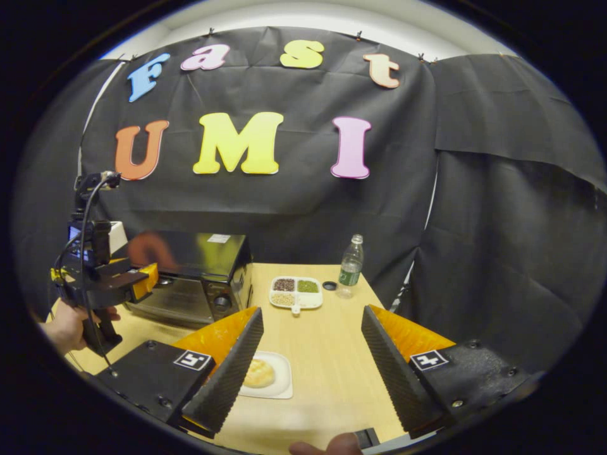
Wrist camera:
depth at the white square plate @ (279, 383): 10.9 inches
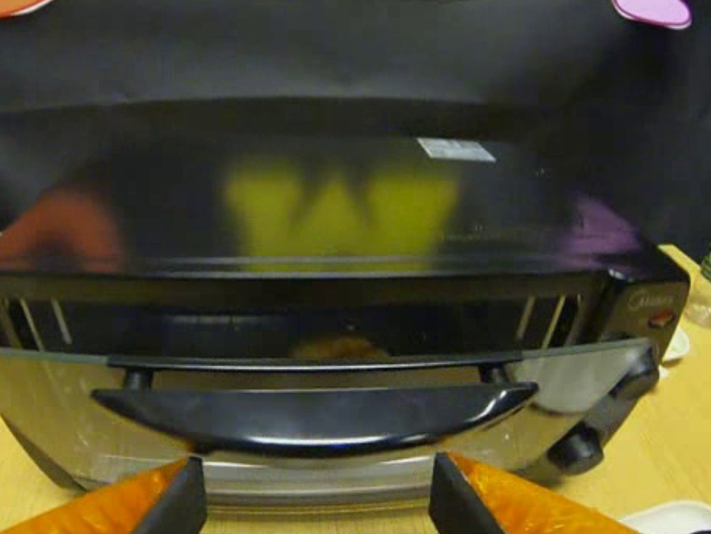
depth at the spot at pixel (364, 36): 21.7 inches
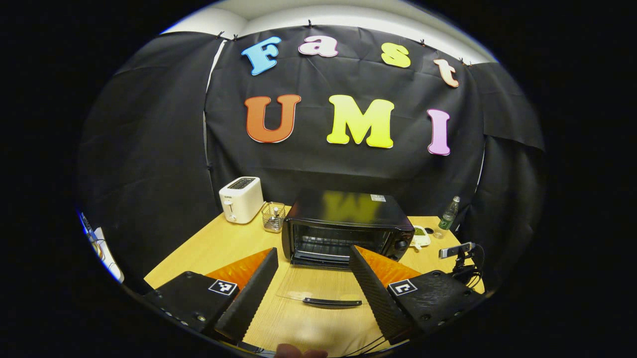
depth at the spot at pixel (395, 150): 27.7 inches
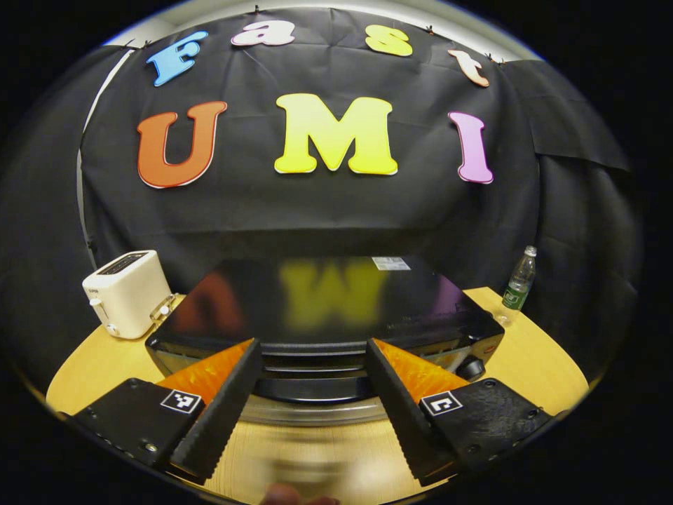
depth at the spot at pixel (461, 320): 6.5 inches
